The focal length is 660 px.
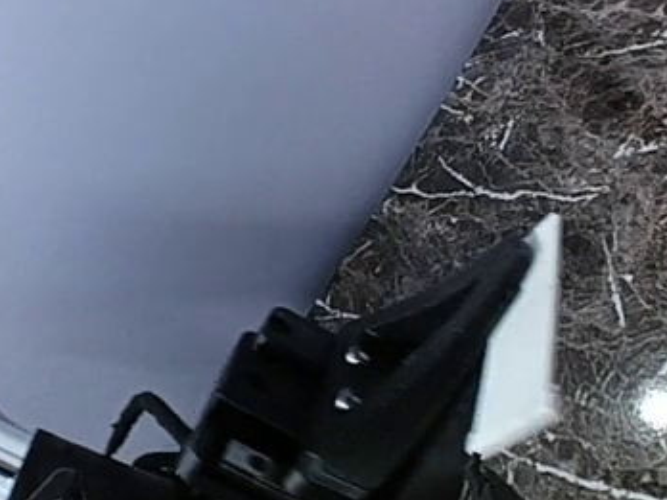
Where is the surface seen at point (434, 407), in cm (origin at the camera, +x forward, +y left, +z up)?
(17.1, -2.7, -4.2)

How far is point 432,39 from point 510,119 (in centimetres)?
19.6

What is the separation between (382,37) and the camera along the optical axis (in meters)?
0.782

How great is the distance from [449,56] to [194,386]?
1.752 ft

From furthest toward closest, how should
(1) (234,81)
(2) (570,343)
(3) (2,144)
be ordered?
(1) (234,81)
(3) (2,144)
(2) (570,343)

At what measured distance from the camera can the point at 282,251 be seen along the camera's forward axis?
78.9 centimetres

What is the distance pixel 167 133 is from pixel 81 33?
0.470ft

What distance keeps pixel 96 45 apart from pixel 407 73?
0.389 metres

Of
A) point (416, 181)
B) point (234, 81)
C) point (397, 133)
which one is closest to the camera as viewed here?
point (234, 81)

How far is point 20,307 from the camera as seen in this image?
2.158 feet

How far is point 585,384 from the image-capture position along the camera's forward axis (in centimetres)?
48.5

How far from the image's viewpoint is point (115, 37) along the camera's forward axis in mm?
628

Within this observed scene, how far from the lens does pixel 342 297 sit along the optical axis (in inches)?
29.61

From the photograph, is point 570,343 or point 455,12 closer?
point 570,343

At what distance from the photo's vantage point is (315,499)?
0.181m

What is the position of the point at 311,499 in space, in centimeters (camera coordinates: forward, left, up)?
(18.1, 0.5, -7.2)

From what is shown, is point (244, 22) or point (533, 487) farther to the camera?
point (244, 22)

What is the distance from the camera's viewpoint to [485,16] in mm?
850

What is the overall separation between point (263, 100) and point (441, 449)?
1.992 feet

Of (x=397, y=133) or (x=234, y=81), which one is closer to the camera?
(x=234, y=81)

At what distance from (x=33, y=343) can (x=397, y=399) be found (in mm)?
615

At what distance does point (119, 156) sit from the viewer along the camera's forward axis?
0.666 meters

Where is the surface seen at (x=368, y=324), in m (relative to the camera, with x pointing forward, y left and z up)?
(0.218, -0.012, -0.025)
